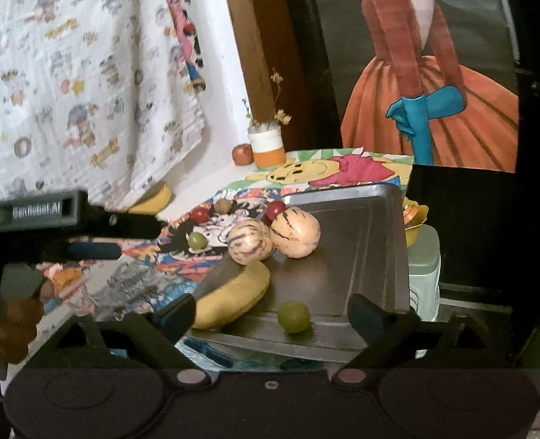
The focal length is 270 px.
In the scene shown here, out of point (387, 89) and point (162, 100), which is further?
point (387, 89)

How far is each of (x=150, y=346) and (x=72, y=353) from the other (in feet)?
0.074

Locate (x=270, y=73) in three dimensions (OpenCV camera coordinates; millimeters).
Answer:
(2, -398, 673)

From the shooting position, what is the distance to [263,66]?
0.653 meters

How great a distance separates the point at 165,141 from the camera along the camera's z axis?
560mm

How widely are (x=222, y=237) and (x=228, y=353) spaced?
0.700 ft

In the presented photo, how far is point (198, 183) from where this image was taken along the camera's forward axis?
2.218 feet

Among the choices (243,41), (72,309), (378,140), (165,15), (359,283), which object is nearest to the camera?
(359,283)

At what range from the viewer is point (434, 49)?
562mm

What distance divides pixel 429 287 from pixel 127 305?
695 millimetres

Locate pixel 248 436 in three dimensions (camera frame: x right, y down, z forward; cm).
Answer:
(-0.4, 3.6, 3.6)

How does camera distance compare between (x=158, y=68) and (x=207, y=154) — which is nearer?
(x=158, y=68)

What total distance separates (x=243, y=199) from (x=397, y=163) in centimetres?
33.3

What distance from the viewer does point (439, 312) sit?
2.814ft

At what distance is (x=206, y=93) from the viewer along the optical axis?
0.678 metres

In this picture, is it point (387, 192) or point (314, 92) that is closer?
point (387, 192)

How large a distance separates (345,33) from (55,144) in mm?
808

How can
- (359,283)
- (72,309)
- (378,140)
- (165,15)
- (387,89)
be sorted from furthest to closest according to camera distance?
1. (378,140)
2. (387,89)
3. (165,15)
4. (72,309)
5. (359,283)

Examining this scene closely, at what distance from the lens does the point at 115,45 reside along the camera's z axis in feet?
1.330

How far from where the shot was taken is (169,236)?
427 millimetres

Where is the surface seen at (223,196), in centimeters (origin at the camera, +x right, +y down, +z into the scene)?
(-9.4, -4.8, 55.3)

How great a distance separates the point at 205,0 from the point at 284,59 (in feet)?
1.024

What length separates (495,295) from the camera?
0.759 meters
